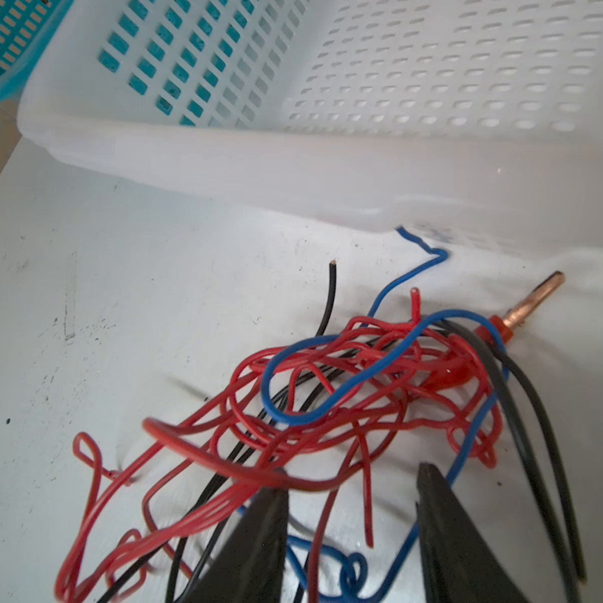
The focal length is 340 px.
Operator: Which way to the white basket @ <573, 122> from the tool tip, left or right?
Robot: right
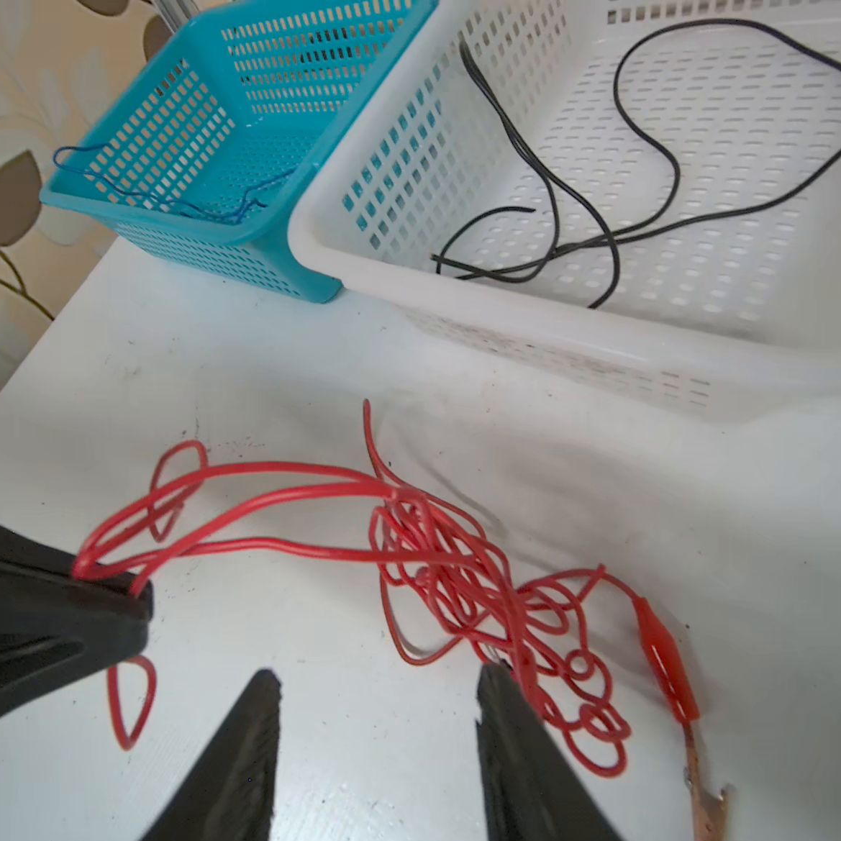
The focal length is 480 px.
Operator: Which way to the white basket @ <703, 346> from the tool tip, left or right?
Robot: right
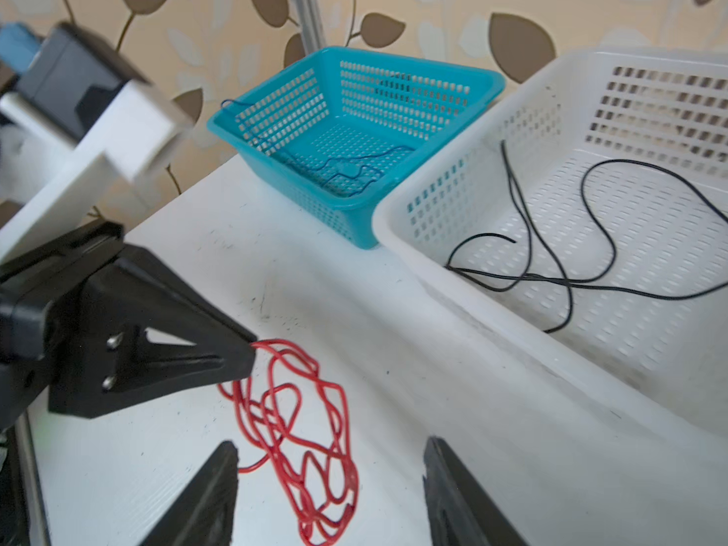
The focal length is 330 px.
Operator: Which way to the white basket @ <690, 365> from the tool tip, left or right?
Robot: right
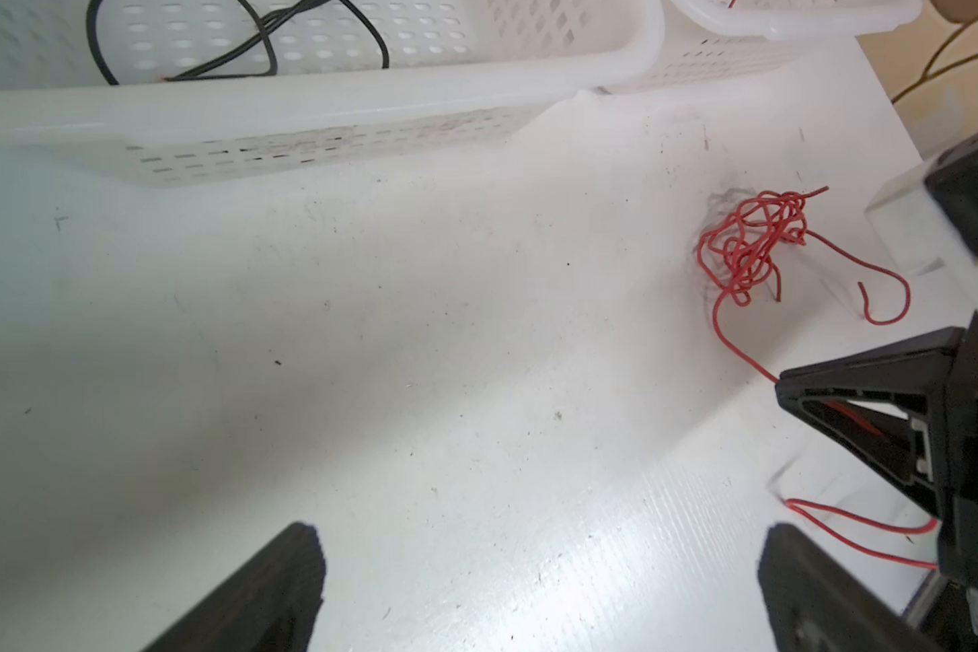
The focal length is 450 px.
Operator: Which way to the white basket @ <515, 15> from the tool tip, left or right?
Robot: left
